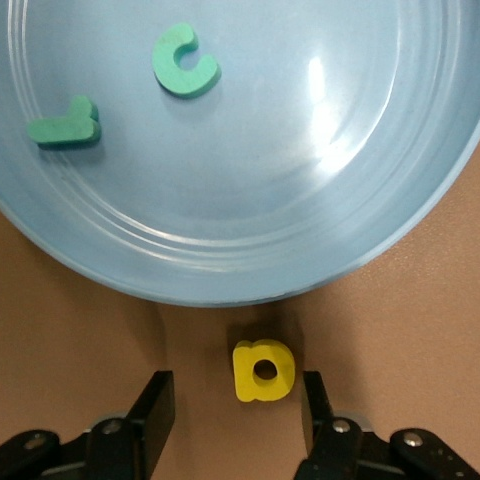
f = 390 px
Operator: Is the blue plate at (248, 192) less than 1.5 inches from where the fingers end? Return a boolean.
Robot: False
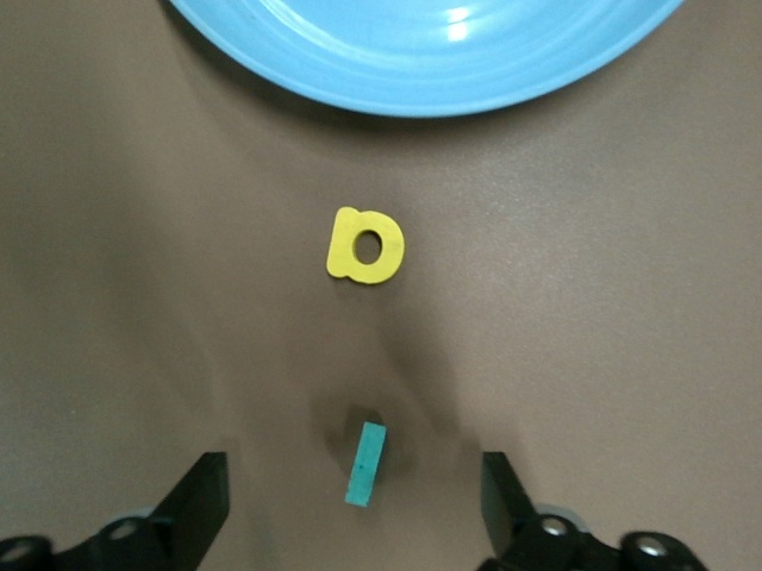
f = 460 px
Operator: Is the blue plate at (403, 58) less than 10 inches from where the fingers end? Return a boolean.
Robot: True
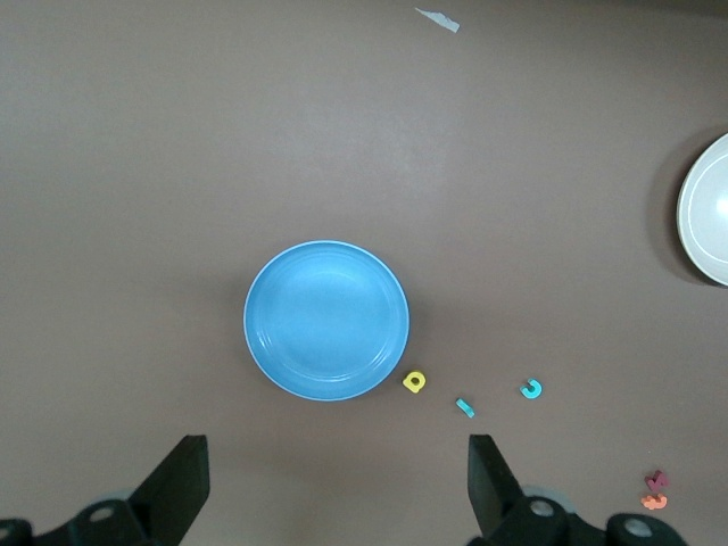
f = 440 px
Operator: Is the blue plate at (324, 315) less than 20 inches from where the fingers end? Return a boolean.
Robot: True
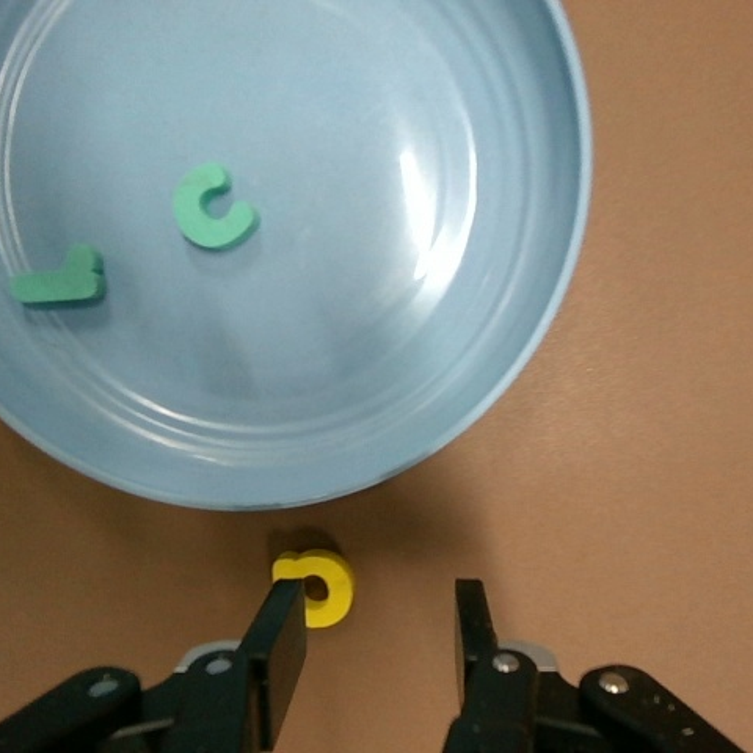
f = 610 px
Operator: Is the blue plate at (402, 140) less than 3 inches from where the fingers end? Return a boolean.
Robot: False
